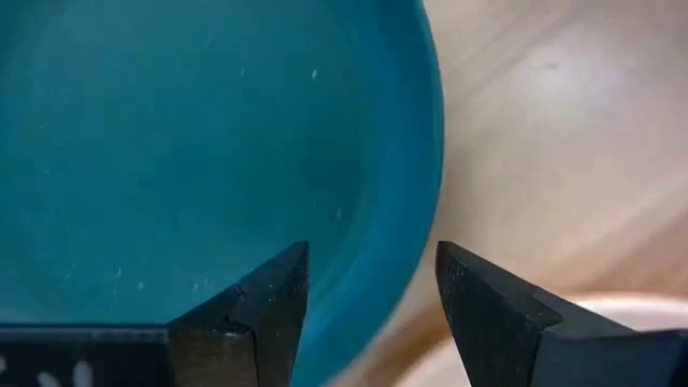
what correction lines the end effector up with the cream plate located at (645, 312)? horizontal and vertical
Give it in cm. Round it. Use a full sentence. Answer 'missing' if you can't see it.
Lining up the fingers on the cream plate located at (645, 312) means moving them 9 centimetres right and 2 centimetres down.

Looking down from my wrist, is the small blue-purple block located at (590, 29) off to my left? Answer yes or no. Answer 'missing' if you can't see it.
missing

